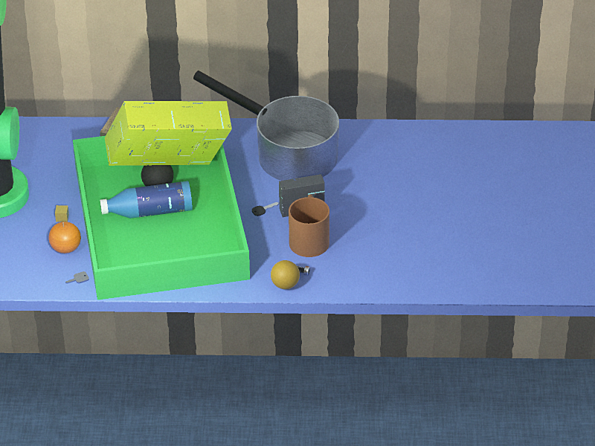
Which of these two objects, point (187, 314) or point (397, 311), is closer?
point (397, 311)

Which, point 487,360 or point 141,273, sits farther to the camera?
point 487,360

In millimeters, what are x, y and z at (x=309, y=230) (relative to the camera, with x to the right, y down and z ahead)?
(24, 14, 4128)

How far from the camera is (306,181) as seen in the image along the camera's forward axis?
4230 mm

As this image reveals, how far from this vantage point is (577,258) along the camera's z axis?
4168mm

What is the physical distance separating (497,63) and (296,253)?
76.0cm

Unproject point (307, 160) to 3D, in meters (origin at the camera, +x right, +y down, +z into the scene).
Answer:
(0.020, -0.128, 4.301)

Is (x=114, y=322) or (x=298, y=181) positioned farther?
(x=114, y=322)

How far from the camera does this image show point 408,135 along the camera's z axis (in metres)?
4.450

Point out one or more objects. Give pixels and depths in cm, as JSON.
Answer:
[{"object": "key", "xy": [79, 278], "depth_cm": 413.3}, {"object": "cube", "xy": [62, 213], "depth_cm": 424.5}]

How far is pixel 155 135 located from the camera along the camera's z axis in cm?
415.7

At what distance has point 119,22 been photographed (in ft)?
15.070

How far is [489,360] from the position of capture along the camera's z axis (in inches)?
207.36

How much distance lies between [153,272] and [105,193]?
0.313 metres

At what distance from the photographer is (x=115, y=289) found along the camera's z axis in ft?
13.397

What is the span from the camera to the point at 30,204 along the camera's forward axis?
430.1 cm

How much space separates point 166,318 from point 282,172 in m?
0.981

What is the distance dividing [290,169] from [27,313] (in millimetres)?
1150
